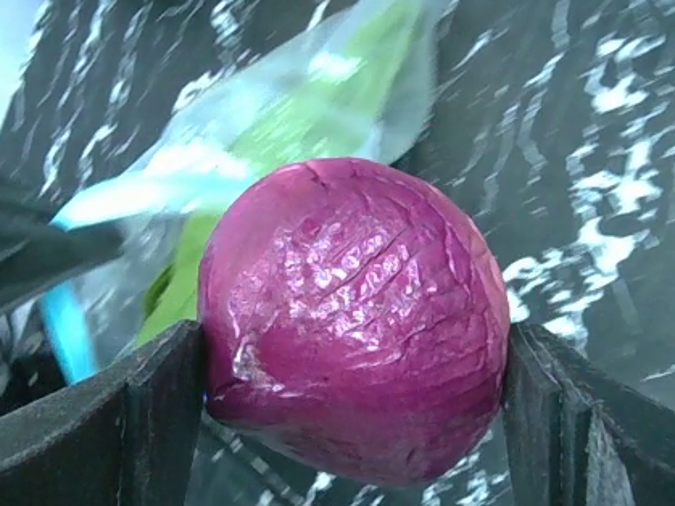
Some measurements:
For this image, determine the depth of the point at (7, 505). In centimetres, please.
Its depth is about 7 cm.
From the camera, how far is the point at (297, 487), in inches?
19 in, roughly.
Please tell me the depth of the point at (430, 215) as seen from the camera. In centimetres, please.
I'd estimate 13 cm.
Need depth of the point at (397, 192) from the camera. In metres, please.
It's about 0.14 m away.
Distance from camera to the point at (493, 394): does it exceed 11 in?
no
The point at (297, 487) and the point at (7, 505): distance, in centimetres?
The distance is about 43 cm.
